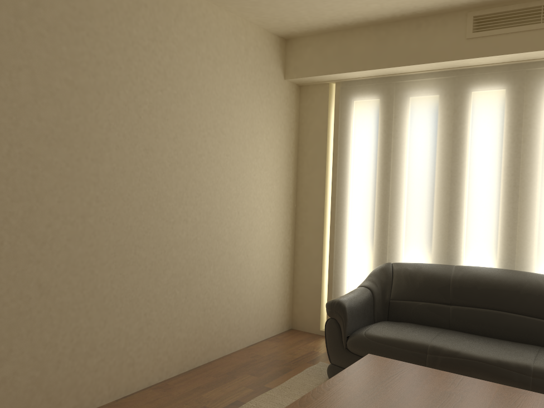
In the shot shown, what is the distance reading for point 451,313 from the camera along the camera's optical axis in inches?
154

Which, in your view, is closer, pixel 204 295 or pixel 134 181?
pixel 134 181

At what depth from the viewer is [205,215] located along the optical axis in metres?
4.11

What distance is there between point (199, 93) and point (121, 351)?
2052 mm

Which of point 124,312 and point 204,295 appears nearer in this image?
point 124,312

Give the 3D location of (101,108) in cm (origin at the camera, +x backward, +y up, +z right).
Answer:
(-322, 62, -111)

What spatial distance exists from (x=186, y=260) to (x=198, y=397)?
1.04m

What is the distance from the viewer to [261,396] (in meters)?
3.56

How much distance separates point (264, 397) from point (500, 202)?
2.48 metres

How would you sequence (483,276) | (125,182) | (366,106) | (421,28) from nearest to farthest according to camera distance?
(125,182)
(483,276)
(421,28)
(366,106)

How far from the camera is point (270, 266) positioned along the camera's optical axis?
16.2ft

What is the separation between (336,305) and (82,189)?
2053 mm

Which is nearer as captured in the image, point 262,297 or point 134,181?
point 134,181

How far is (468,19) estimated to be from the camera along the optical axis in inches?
157

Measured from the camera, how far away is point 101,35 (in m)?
3.20

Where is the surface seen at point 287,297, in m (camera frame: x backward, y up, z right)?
(-5.24, -0.99, 0.17)

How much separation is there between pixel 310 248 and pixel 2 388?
123 inches

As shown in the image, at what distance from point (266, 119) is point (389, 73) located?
1.21 m

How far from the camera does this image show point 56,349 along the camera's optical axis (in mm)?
3034

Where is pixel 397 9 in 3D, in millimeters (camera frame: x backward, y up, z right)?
(-4044, 1590, 1026)

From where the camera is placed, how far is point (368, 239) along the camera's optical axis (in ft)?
15.7

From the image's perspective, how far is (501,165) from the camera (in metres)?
4.12

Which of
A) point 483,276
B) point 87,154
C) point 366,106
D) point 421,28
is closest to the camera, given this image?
point 87,154
